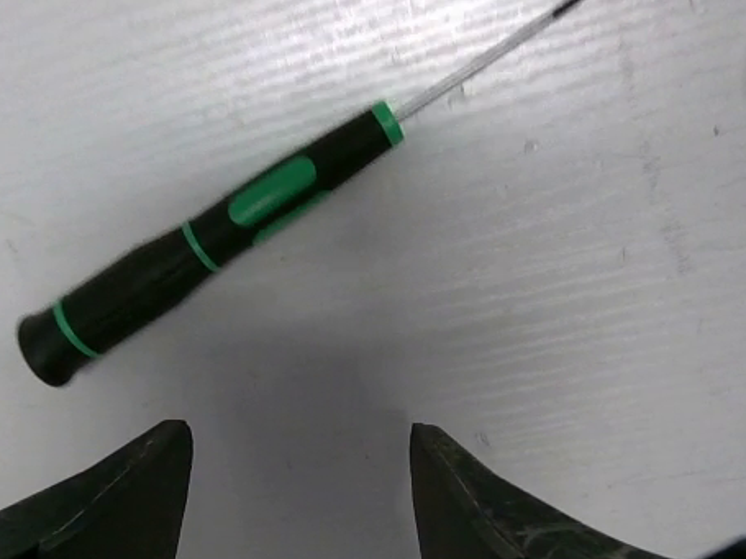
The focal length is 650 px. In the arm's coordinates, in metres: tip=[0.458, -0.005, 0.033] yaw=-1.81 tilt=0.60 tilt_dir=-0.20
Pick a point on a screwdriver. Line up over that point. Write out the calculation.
Screwdriver: at (130, 294)
Spot straight below the gripper: (302, 414)
Gap right in the picture ≈ -0.036 m
Gap up in the picture ≈ 0.034 m
Picture right, in the arm's axes = (cos(yaw), sin(yaw)) = (cos(-1.81), sin(-1.81)) = (-0.237, -0.972)
Picture up, in the arm's axes = (-sin(yaw), cos(yaw)) = (0.972, -0.237)
Move = gap right × picture right + gap up × picture up = -0.036 × (-0.237, -0.972) + 0.034 × (0.972, -0.237) = (0.042, 0.027) m
New position = tip + move = (0.458, -0.005) + (0.042, 0.027) = (0.500, 0.022) m
Length of the move = √(0.042² + 0.027²) = 0.050 m
Already lined up (within 0.02 m)? 0.050 ≥ 0.02, so no
